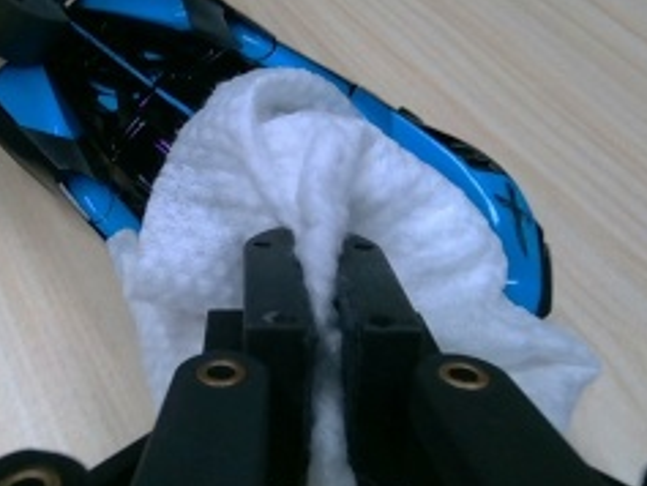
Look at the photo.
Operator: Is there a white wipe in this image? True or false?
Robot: True
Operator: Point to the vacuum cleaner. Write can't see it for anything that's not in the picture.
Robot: can't see it
